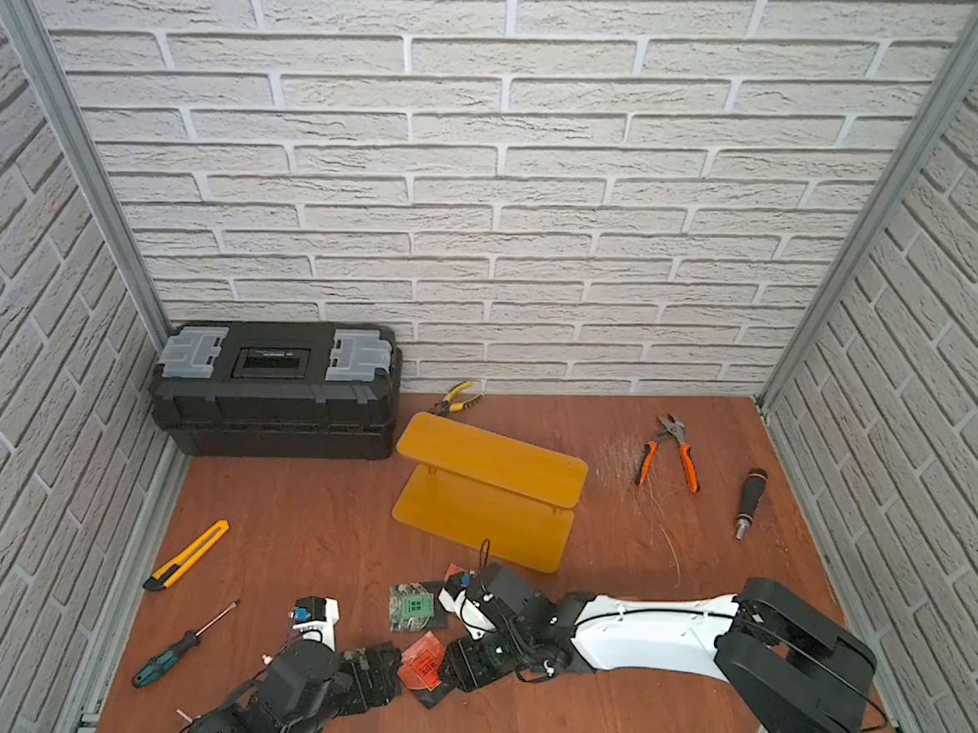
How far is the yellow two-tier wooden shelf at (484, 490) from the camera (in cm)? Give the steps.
Physical span ≈ 19.3 cm
Endpoints: (468, 545), (501, 436)
Span in pixels = sqrt((501 - 468)^2 + (545 - 436)^2) = 114 px
Focal length ≈ 610 px
Depth = focal length * physical span / span in pixels = 610 * 19.3 / 114 = 103.3 cm
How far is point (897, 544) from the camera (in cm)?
91.4
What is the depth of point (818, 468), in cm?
111.8
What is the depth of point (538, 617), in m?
0.713
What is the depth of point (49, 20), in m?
0.770
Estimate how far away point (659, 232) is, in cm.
99.5
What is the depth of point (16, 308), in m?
0.759
